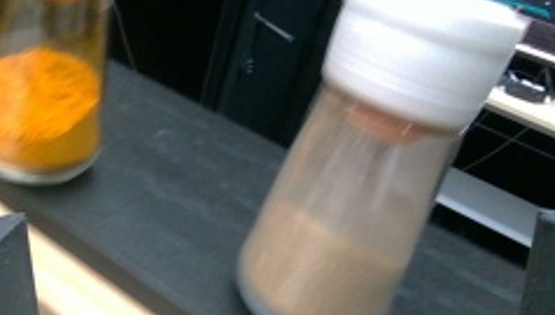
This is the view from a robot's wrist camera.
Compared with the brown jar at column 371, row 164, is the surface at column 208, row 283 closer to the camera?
no

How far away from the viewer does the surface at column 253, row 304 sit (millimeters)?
around 174 mm

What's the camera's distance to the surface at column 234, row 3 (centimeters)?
around 139.1 cm

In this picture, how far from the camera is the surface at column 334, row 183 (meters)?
around 0.161 m

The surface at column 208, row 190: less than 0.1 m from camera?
no

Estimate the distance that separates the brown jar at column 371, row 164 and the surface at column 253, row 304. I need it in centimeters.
around 6.4 cm

